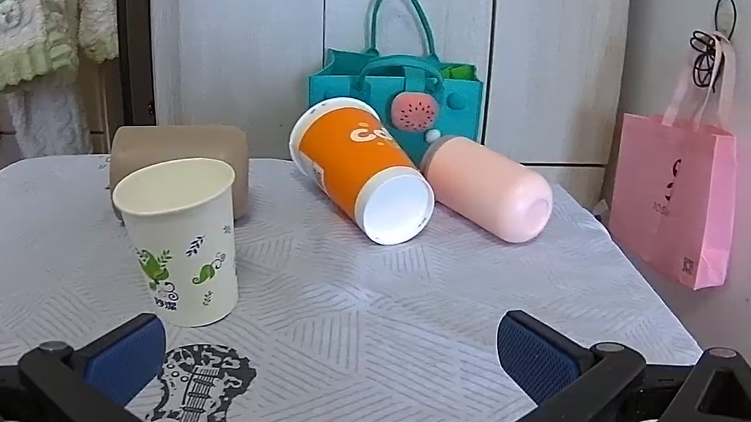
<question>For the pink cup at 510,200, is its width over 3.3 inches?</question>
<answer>no</answer>
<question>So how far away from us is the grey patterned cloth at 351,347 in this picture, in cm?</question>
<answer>27.2 centimeters</answer>
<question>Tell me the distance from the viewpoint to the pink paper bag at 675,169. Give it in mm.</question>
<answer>777 millimeters</answer>
